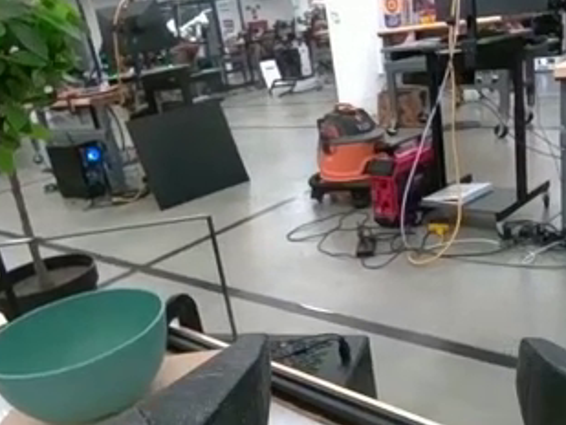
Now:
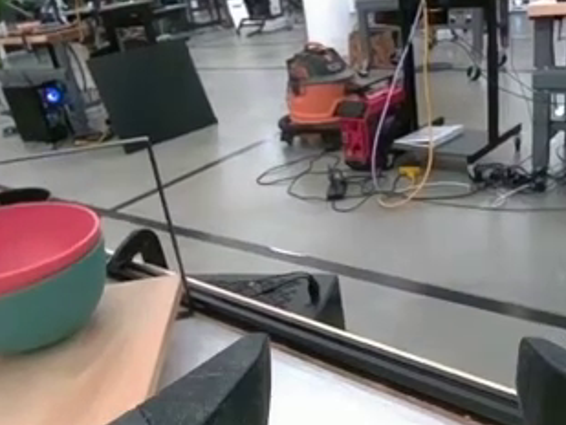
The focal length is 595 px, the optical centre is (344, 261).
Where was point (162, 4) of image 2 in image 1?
[198, 68]
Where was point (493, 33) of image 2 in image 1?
[519, 93]
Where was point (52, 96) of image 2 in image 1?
[92, 155]
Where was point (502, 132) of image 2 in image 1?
[531, 190]
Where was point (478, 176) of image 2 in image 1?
[507, 233]
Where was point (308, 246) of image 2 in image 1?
[338, 303]
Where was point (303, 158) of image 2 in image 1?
[332, 215]
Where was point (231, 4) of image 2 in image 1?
[264, 66]
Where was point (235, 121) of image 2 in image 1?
[266, 179]
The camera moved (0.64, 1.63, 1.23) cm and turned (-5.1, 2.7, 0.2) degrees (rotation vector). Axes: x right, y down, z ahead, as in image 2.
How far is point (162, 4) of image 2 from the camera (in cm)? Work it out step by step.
Same point in image 1: (198, 68)
Lens distortion: small
Without the rotation = (198, 68) rotated by (5.1, -2.7, -0.2) degrees = (162, 5)
Shift in y = 5 - 4 = 1 px, too small to triangulate
Depth by eye ≈ 496.4 cm
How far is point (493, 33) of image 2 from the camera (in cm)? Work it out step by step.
Same point in image 1: (519, 93)
Lens distortion: small
Without the rotation = (519, 93) rotated by (5.1, -2.7, -0.2) degrees = (493, 36)
Shift in y = 36 - 33 = 3 px, too small to triangulate
Depth by eye ≈ 305.2 cm
